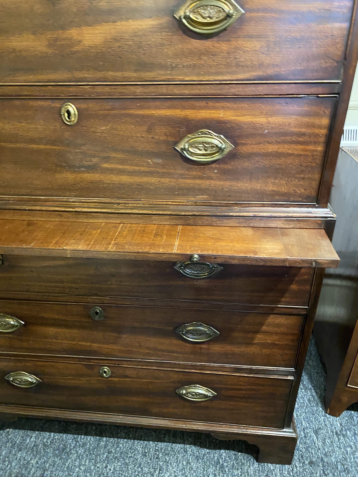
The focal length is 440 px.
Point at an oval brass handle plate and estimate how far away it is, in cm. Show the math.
Location: (204, 146)
Edge pixels: (174, 146), (233, 147)
Apparent size = √((233 - 174)² + (147 - 146)²) = 59 px
True size ≈ 10.5 cm
Distance = focal length × true size / apparent size = 440 × 10.5 / 59 = 78.3 cm
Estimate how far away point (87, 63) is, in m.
0.74
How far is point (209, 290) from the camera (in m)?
0.85
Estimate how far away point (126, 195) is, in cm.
83.7
